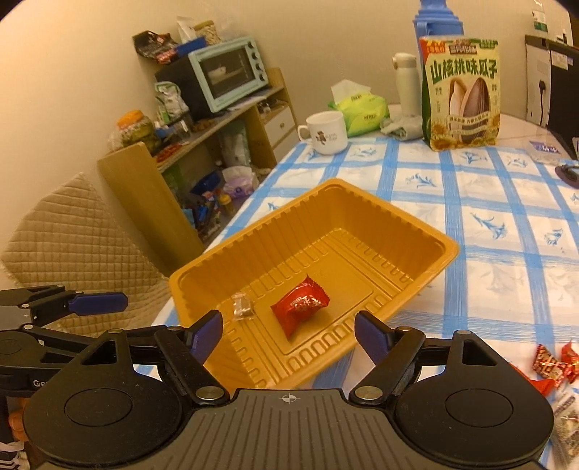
[request] If you measured straight from the point at (436, 437) to the point at (474, 94) with a ruler, what would you get?
[reply] The distance is about 591 mm.
[request] When you look at this picture and think about how far things are from the camera, which would you say is nearer, the point at (149, 336) or the point at (68, 232)?
[reply] The point at (149, 336) is closest.
[request] Is it the point at (474, 94) or the point at (436, 437) that's farther from the camera?
[reply] Farther: the point at (474, 94)
